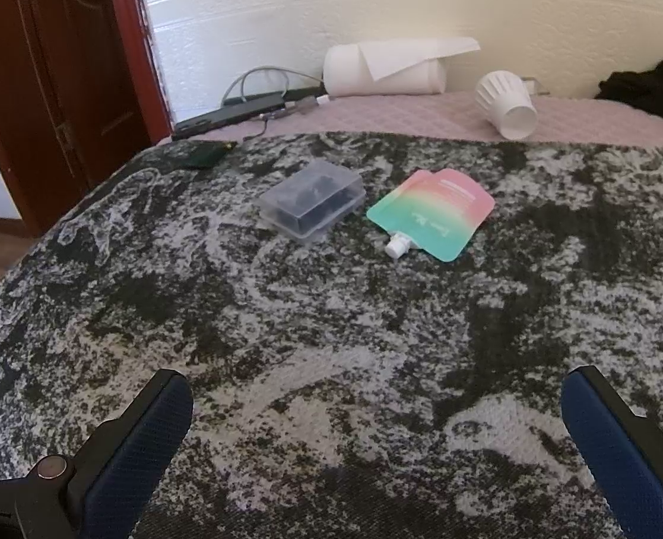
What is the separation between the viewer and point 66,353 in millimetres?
259

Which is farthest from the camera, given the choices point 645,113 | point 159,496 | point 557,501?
point 645,113

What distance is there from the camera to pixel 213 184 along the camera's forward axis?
40.7 centimetres

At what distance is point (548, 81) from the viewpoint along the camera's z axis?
520mm

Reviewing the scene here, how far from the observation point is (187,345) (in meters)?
0.250

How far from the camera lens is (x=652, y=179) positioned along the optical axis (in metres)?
0.287

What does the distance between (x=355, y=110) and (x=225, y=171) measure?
0.180m

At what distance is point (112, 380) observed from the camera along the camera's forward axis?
235mm

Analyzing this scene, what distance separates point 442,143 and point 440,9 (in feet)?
0.929

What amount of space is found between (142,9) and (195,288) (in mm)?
710

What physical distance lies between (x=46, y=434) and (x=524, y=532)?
0.261 meters

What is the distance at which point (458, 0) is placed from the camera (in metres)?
0.495

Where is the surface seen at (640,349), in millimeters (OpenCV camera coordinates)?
(165, 47, 184)

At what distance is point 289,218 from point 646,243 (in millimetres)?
257

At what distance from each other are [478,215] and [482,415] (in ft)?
0.506

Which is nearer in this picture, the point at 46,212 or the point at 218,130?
the point at 218,130

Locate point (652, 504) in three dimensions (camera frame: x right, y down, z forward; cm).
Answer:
(6.0, 4.8, 5.6)

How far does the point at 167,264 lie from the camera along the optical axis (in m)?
0.321

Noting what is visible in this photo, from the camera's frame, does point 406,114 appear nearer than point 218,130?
Yes

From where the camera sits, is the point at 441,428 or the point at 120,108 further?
the point at 120,108

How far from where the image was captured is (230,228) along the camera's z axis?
0.338 meters

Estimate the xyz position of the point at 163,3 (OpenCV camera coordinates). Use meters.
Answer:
(-0.336, -0.493, 0.654)

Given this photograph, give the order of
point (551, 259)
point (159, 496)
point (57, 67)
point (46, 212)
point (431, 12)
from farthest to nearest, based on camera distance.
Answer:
point (46, 212) > point (57, 67) > point (431, 12) > point (551, 259) > point (159, 496)
